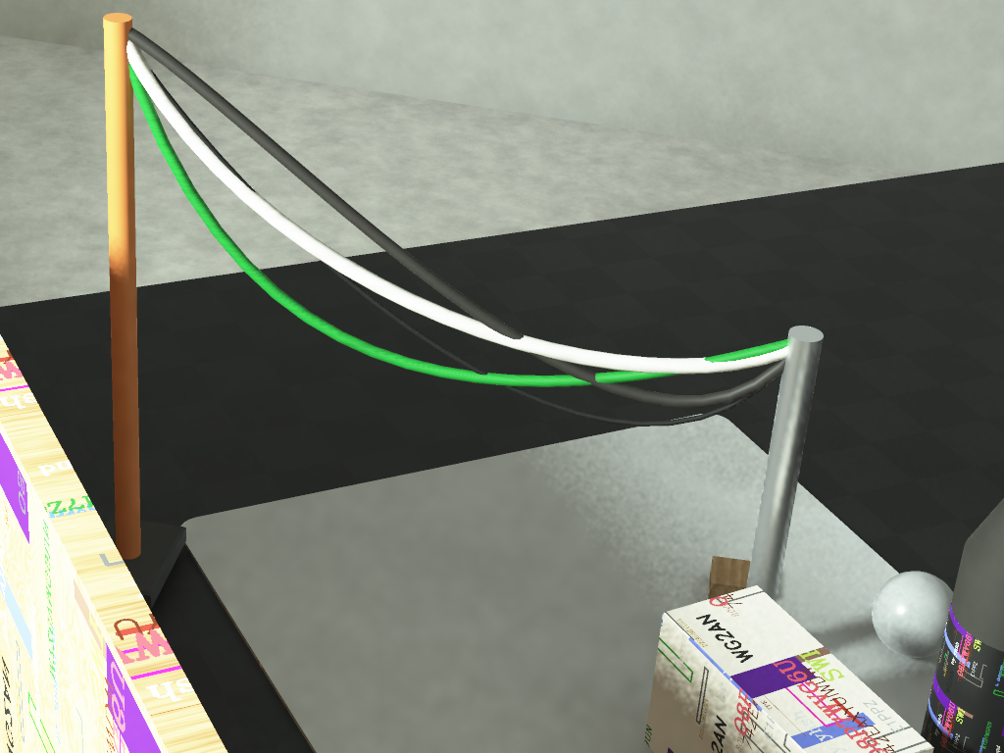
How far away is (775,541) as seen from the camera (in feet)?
4.06

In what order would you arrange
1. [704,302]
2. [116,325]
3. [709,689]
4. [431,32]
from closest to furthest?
[709,689]
[116,325]
[704,302]
[431,32]

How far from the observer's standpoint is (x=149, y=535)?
134.6 cm

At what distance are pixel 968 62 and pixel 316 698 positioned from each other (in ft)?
10.30

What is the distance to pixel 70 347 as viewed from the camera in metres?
1.60

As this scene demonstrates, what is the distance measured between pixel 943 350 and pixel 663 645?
62.6 centimetres

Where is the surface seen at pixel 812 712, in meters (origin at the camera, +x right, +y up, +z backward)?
(0.171, -0.185, -1.100)

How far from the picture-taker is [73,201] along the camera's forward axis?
375.9 cm

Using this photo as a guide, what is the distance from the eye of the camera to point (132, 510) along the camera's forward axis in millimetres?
1303

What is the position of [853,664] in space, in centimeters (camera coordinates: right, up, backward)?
(23.0, -18.9, -130.6)

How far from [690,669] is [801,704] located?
7.7cm

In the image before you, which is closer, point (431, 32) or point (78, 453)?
point (78, 453)

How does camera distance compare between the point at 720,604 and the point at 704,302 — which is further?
the point at 704,302

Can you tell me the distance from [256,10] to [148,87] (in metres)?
3.25

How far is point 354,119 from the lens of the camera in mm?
4214

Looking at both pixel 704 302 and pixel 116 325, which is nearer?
pixel 116 325

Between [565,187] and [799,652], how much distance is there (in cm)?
289.1

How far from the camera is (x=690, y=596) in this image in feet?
4.46

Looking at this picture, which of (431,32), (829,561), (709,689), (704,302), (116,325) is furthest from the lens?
(431,32)

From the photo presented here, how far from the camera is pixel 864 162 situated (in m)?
4.21

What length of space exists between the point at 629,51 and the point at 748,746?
10.535 ft

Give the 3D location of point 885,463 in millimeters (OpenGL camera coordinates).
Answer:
(296, -67, -1537)

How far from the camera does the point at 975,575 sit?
3.532 ft
